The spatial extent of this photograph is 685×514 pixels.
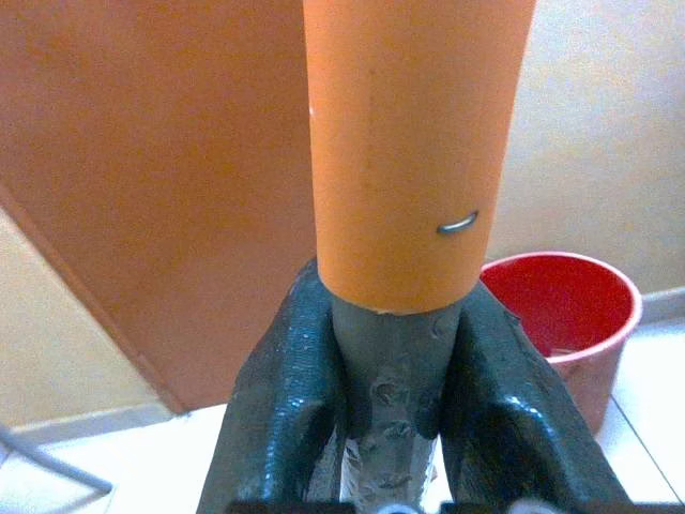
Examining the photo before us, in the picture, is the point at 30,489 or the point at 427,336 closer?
the point at 427,336

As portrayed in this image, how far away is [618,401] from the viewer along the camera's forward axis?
2.809ft

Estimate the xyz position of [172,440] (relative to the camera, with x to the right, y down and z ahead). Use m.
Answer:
(-0.418, 0.435, 1.041)

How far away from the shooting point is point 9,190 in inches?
30.80

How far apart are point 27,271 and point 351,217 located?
1046 millimetres

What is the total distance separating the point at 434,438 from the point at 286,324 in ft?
0.12

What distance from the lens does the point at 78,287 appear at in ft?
2.93

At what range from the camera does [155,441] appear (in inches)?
41.47

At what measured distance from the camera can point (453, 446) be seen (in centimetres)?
7.1

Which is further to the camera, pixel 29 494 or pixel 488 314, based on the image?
pixel 29 494

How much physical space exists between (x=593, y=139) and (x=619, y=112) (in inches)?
2.10

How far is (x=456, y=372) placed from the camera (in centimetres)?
6.8

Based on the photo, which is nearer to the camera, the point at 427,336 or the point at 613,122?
the point at 427,336

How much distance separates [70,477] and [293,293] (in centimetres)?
113.5

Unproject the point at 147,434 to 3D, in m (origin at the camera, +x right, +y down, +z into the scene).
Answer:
(-0.498, 0.436, 1.081)

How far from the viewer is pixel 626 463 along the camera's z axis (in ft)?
2.50

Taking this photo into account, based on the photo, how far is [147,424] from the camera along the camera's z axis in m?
1.10
